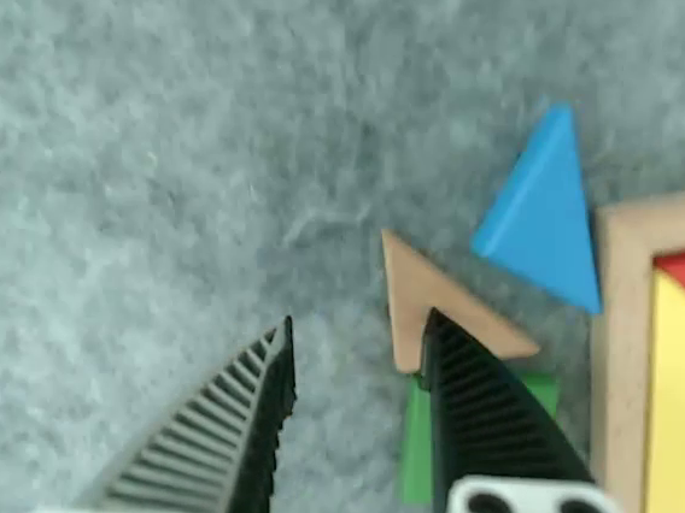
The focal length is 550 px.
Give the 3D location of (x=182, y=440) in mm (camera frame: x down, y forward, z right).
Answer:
(30, 89, -26)

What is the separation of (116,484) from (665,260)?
11.6 cm

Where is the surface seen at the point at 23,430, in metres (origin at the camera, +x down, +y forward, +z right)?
(0.042, 0.131, -0.076)

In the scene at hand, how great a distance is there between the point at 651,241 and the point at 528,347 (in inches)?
1.38

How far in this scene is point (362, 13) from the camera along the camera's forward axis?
10.8cm

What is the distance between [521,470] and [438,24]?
0.273 feet

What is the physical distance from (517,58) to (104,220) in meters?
0.092

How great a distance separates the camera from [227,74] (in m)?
0.109

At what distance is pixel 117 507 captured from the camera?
0.077 m

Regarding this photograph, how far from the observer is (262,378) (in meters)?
0.103

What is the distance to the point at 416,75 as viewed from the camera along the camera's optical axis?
0.111 meters

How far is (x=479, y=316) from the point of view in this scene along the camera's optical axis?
126mm

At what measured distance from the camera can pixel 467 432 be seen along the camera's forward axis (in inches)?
3.59

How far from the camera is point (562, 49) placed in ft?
0.369

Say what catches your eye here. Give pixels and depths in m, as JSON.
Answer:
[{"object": "tan triangle", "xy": [420, 286], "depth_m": 0.123}]
